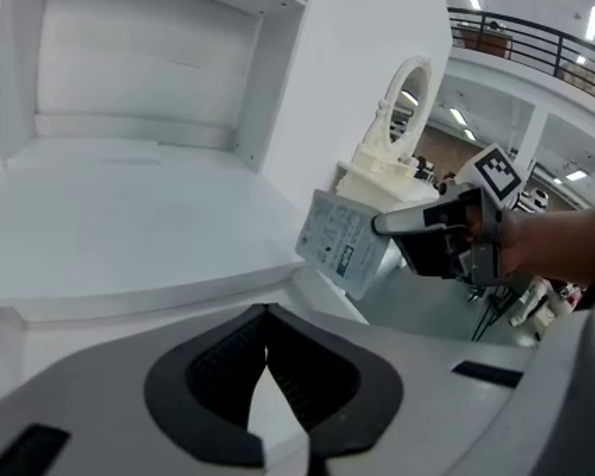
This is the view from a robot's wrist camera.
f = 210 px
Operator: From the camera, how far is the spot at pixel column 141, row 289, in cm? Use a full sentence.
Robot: Measured from the camera, the spot at pixel column 141, row 289 is 20.8 cm away.
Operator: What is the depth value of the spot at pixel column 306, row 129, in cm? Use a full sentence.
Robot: The distance between the lens and the spot at pixel column 306, row 129 is 91.6 cm.
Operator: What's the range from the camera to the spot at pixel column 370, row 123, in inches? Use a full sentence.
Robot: Looking through the camera, the spot at pixel column 370, row 123 is about 46.5 in away.
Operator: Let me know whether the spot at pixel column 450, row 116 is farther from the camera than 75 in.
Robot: yes
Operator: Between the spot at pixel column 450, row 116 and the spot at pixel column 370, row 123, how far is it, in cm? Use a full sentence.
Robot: The 3D distance between the spot at pixel column 370, row 123 and the spot at pixel column 450, row 116 comes to 500.4 cm.
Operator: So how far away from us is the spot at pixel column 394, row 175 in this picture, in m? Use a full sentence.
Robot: The spot at pixel column 394, row 175 sits 1.495 m from the camera.
